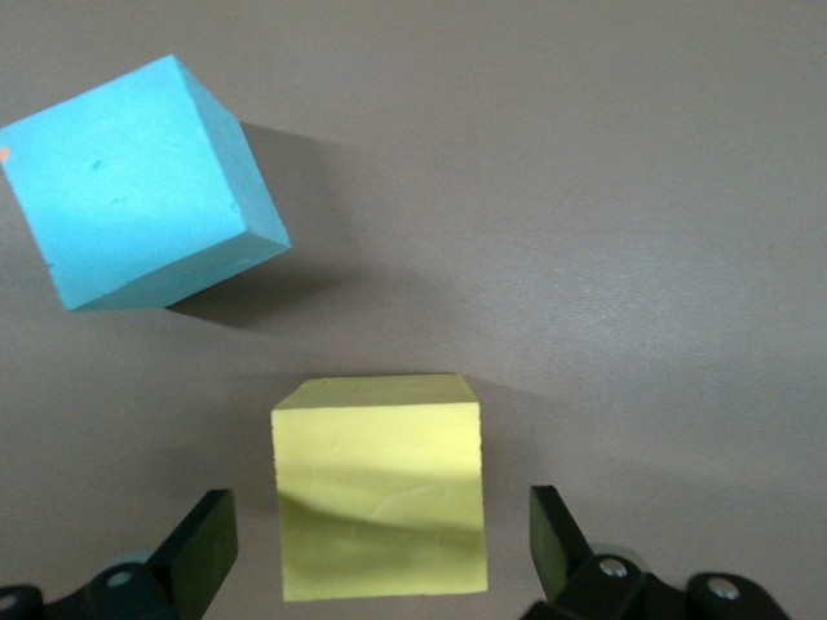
distance gripper fingertips→the yellow block @ x=381, y=497?
1: 2.3 inches
2: 5.0 inches
3: 1.0 inches
4: 0.5 inches
Answer: 4
